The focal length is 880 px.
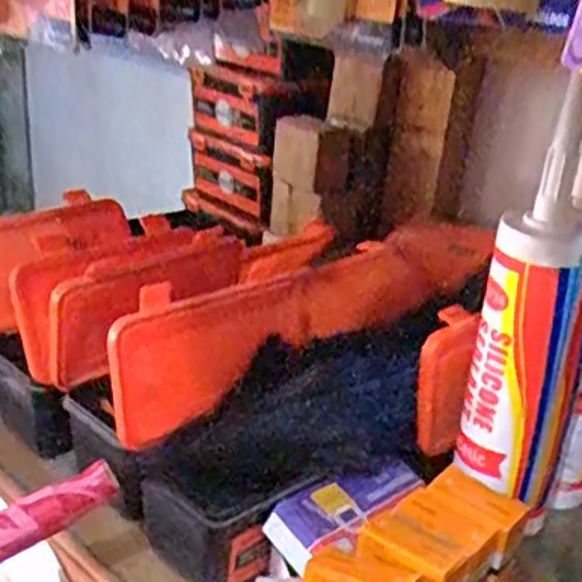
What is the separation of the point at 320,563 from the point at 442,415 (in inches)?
5.56

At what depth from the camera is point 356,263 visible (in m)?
0.663

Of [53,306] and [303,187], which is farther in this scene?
[303,187]

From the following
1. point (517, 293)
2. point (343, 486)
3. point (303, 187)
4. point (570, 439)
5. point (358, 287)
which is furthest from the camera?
point (303, 187)

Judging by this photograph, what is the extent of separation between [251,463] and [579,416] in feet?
0.704

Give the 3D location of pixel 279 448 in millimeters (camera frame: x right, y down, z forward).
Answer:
(-7, 93, 510)

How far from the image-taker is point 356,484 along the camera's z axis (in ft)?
1.650

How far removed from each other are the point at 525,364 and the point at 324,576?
0.152m

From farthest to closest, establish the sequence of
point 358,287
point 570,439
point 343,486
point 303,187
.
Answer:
1. point 303,187
2. point 358,287
3. point 570,439
4. point 343,486

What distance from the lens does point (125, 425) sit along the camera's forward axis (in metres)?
0.499

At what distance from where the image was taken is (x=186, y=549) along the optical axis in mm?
488

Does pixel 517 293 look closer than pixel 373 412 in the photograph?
Yes

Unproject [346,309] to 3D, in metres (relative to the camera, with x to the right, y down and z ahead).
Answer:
(0.039, 0.014, 0.615)

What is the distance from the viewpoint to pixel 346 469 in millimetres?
511

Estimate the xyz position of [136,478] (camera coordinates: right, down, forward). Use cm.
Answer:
(-9.0, 11.0, 50.5)

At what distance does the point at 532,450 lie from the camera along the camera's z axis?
48.4 centimetres

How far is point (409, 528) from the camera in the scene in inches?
17.60

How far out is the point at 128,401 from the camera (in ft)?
1.626

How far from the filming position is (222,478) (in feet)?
1.637

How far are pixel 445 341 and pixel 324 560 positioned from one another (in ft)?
0.517

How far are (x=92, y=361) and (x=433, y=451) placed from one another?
225 mm

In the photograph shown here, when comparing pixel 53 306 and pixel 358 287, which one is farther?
pixel 358 287

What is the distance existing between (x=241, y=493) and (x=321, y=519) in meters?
0.052
